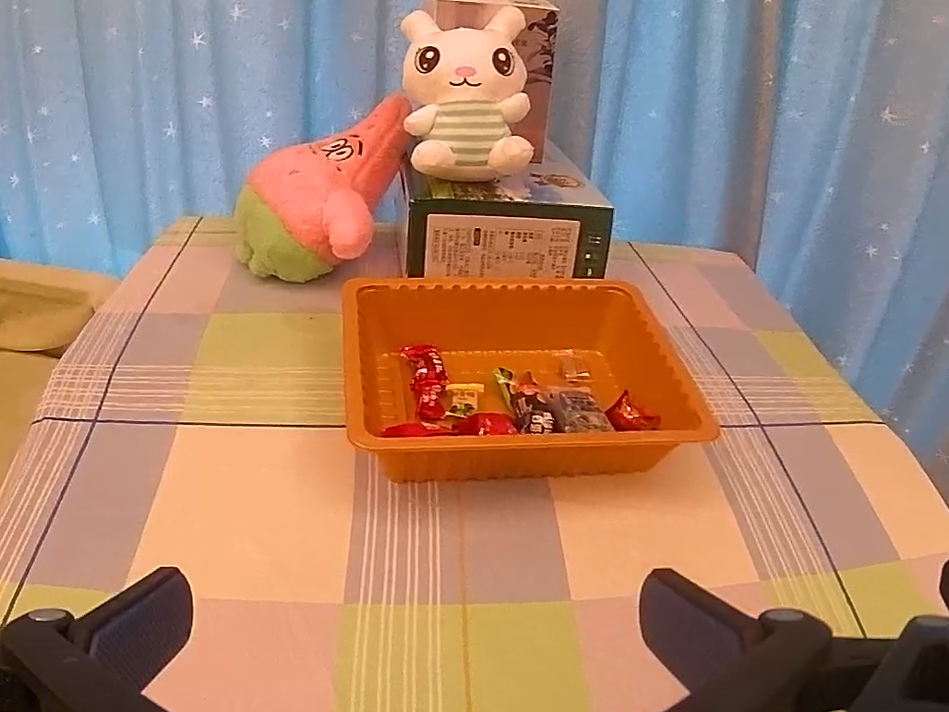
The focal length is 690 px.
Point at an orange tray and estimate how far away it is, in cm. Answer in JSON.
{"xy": [483, 324], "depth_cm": 61.7}
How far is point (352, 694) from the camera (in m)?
0.365
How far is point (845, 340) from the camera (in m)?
0.935
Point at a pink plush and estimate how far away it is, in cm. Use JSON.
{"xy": [304, 212], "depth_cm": 67.5}
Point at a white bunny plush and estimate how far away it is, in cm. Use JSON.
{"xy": [462, 75], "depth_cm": 59.5}
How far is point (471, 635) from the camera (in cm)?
40.1
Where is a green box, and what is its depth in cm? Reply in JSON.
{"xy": [534, 224], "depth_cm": 64.0}
